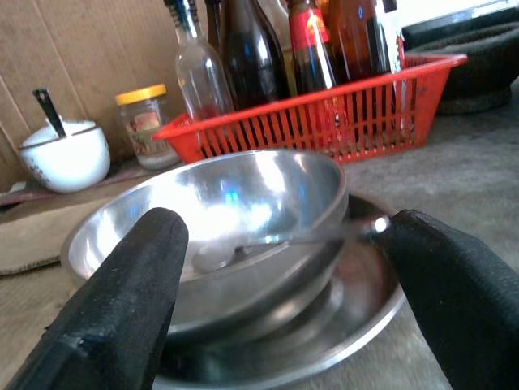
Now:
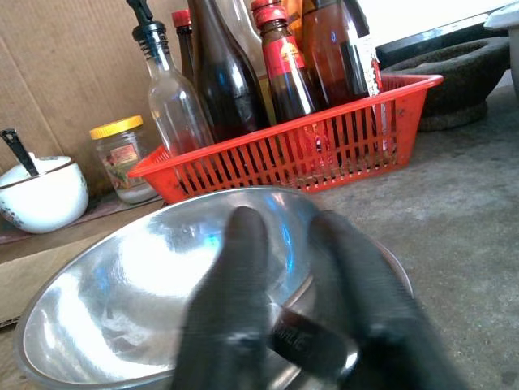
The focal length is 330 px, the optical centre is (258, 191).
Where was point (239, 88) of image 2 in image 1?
[263, 59]
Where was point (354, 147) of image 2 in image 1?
[372, 123]
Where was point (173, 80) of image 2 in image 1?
[200, 47]
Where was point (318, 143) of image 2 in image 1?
[337, 117]
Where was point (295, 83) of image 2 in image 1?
[319, 57]
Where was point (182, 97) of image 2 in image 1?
[208, 65]
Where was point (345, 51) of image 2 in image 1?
[371, 27]
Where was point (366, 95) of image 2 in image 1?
[389, 72]
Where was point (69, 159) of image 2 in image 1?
[93, 124]
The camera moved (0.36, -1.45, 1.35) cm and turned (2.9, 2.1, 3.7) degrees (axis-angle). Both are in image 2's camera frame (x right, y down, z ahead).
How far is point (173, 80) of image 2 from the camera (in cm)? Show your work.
Match in image 1: (200, 47)
Lens distortion: small
With the camera's turn undone = (200, 47) rotated by (-2.9, -2.1, -3.7) degrees = (180, 70)
Parallax in y = 70 - 80 = -10 px
Pixels from centre = 70 - 191 = -121 px
Depth = (focal length * move down - pixels from centre * move ahead) / parallax = (330 * (-1.45) - (-121) * 1.35) / (-10) = (-478.5 - (-163.35)) / (-10) = -315.15 / (-10) = 31.5 cm
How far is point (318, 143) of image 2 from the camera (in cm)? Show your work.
Match in image 1: (337, 117)
Lens distortion: small
With the camera's turn undone = (337, 117) rotated by (-2.9, -2.1, -3.7) degrees = (319, 130)
Parallax in y = 130 - 143 = -13 px
Pixels from centre = 130 - 191 = -61 px
Depth = (focal length * move down - pixels from centre * move ahead) / parallax = (330 * (-1.45) - (-61) * 1.35) / (-13) = (-478.5 - (-82.35)) / (-13) = -396.15 / (-13) = 30.5 cm
